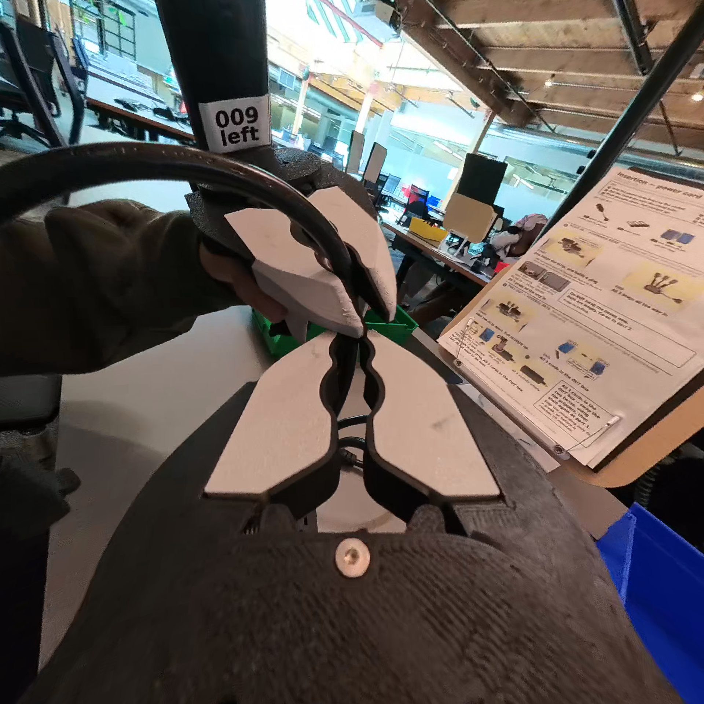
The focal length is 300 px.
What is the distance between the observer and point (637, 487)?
52.22 inches

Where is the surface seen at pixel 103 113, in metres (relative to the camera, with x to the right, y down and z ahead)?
(-1.777, -1.709, 2.113)

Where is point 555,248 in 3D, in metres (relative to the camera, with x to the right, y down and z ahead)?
(0.354, -0.180, 0.513)

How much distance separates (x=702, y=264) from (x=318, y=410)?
0.61m

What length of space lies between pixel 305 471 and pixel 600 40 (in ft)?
21.65

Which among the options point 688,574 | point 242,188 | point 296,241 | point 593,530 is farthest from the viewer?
point 593,530

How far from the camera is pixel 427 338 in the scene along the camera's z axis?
0.83m

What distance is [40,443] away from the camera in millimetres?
319

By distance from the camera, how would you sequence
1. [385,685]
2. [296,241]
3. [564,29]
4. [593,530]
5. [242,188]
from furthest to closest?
1. [564,29]
2. [593,530]
3. [296,241]
4. [242,188]
5. [385,685]

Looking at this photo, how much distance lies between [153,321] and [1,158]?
4039mm

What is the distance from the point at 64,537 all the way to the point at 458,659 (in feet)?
1.11

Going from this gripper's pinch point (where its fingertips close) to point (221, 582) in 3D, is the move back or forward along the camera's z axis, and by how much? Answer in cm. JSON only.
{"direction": "back", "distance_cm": 9.8}

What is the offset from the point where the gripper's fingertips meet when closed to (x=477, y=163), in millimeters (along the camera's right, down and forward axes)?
(760, -1128, 1638)

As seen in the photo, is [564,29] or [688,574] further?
[564,29]

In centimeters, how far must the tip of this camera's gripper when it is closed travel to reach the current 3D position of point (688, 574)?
52.6

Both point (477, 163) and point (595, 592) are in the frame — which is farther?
point (477, 163)

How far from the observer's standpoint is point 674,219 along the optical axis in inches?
17.79

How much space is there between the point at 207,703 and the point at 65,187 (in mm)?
100

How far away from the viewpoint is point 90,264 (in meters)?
0.22

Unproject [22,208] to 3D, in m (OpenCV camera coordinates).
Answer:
(-0.075, -0.033, 0.067)

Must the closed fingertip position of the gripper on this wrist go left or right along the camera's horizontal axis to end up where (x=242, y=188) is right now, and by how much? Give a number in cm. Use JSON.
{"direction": "left", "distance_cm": 3.2}

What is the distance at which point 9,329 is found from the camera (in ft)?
0.72

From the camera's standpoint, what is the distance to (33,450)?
0.31 m

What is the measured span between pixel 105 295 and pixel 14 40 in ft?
3.43

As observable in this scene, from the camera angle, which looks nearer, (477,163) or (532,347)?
(532,347)

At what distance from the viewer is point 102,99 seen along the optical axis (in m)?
2.10

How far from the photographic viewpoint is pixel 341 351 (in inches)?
5.02
